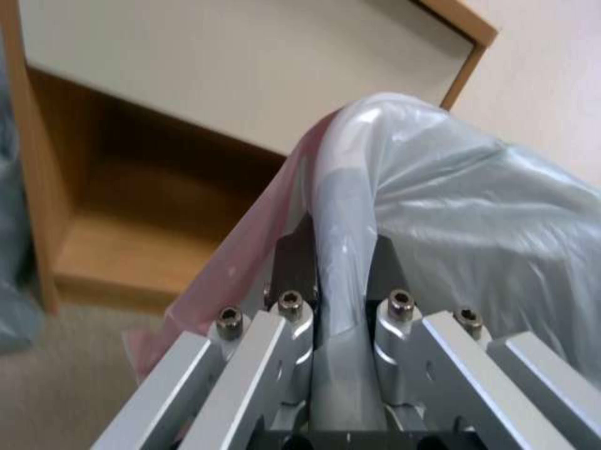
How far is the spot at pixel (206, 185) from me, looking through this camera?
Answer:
558mm
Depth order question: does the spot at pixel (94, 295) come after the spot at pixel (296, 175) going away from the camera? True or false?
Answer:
true
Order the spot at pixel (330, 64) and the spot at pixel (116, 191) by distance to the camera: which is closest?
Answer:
the spot at pixel (330, 64)
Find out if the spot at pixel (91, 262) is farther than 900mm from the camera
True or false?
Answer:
false
